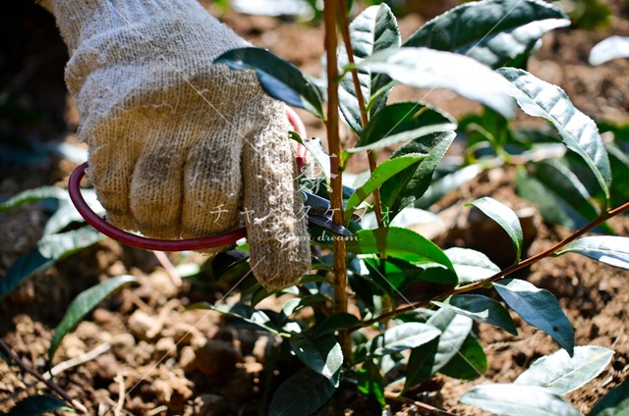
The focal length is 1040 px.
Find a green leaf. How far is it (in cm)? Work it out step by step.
Position in the image: (443, 75)
Endpoints: (365, 59), (512, 100)
Apparent size = √((512 − 365)² + (100 − 59)²) = 153 px
Physical size ≈ 7.5 cm
Depth = focal length × physical size ÷ apparent size = 1040 × 7.5 ÷ 153 = 51.0 cm
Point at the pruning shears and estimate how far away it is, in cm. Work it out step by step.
Position in the image: (135, 240)
Endpoints: (87, 221), (355, 215)
Apparent size = √((355 − 87)² + (221 − 215)²) = 268 px
Physical size ≈ 15.7 cm
Depth = focal length × physical size ÷ apparent size = 1040 × 15.7 ÷ 268 = 60.9 cm
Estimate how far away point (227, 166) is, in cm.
60.7
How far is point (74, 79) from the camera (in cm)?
65.7
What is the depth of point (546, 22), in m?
0.59
